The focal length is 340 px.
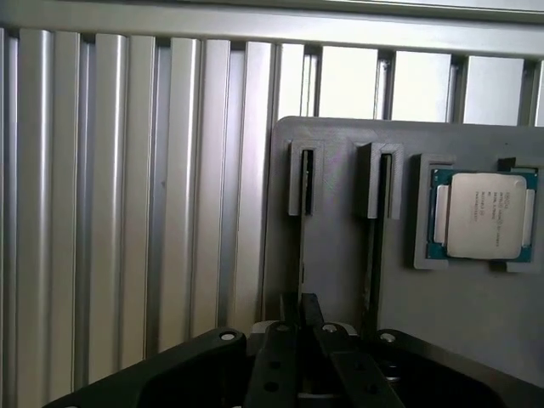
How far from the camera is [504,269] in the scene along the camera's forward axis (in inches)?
6.76

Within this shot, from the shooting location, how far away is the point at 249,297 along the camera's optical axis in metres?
0.185

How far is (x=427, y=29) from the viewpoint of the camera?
0.582ft

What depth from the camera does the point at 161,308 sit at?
0.611 feet

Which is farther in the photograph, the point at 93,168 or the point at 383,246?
the point at 93,168

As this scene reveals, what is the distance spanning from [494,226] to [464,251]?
0.019 meters

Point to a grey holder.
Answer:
[340,254]

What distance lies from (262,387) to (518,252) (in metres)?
0.155

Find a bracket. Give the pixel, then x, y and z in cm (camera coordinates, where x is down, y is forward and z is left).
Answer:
(305, 178), at (-1.3, 15.5, -1.6)

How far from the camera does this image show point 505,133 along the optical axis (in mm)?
175

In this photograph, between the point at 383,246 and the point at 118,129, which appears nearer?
the point at 383,246

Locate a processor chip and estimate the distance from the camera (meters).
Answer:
(481, 214), 0.163 meters

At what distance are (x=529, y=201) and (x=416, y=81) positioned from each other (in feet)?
0.273

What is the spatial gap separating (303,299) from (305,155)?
0.212 ft

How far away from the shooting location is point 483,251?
164 millimetres

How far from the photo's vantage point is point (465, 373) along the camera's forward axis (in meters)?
0.081

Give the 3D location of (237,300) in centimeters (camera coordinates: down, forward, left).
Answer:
(5.1, 18.5, 1.9)

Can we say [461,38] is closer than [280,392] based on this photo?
No

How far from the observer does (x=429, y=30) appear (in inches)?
6.99

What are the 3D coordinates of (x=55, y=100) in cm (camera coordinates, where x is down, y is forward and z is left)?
(-5.8, 18.0, 11.7)

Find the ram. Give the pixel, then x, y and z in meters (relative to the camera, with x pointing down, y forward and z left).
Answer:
(302, 254), at (0.024, 0.173, -0.016)
